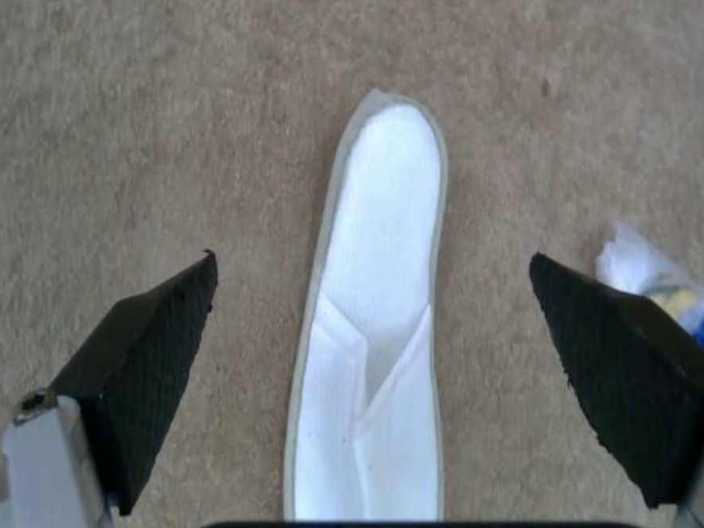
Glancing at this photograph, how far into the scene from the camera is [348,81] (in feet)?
0.898

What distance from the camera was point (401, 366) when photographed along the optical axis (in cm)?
24.6

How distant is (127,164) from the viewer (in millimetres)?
233

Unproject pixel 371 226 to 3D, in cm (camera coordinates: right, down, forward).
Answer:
(1.2, -1.8, 24.2)

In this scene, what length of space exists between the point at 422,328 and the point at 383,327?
0.101 feet

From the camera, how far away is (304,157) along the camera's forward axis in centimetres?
26.2

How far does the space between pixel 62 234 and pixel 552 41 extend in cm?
37.5

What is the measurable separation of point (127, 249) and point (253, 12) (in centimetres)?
14.2

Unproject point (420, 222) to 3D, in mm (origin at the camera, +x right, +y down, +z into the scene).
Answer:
(45, -21, 256)

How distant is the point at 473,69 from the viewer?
0.302m

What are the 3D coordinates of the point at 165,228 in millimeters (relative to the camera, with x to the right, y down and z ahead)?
(-116, -16, 237)

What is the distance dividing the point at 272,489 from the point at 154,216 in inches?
5.87

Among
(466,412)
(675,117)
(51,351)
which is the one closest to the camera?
(51,351)

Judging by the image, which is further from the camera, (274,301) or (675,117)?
(675,117)

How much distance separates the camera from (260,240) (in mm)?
252

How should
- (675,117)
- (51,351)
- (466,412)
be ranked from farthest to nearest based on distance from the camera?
(675,117) > (466,412) > (51,351)

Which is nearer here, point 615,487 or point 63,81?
point 63,81

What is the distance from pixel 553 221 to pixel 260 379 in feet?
0.809

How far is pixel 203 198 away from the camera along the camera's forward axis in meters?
0.244

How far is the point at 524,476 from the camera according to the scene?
0.967 ft

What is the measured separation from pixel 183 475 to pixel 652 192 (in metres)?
0.415

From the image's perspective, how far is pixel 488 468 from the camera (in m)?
0.287

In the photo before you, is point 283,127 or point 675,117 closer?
point 283,127
